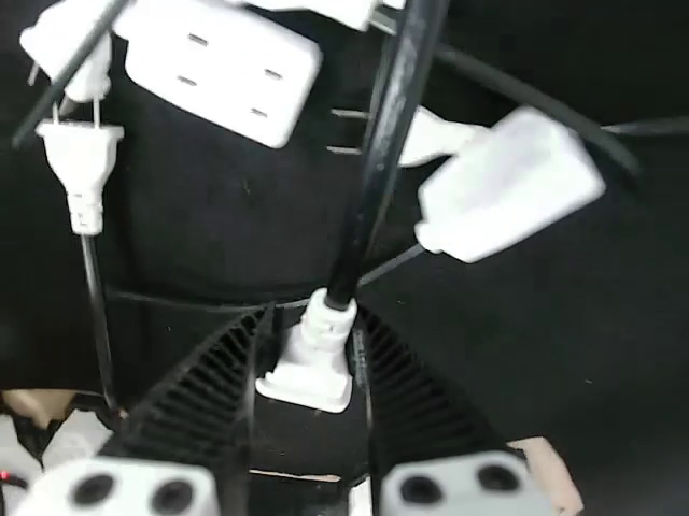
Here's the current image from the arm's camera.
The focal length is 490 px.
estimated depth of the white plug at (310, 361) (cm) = 12
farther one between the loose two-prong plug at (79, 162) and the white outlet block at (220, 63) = loose two-prong plug
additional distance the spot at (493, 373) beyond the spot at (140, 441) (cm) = 15
